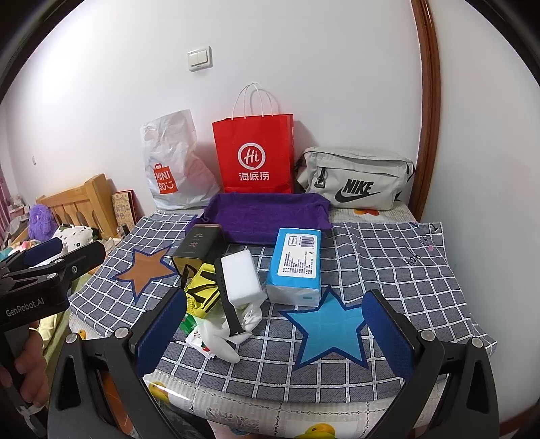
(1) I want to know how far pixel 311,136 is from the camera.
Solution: around 64.8 centimeters
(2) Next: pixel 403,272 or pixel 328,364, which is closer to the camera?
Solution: pixel 328,364
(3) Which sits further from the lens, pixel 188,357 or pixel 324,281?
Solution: pixel 324,281
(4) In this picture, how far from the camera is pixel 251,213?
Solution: around 61.0 centimeters
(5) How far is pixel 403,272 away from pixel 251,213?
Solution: around 43.6 centimeters
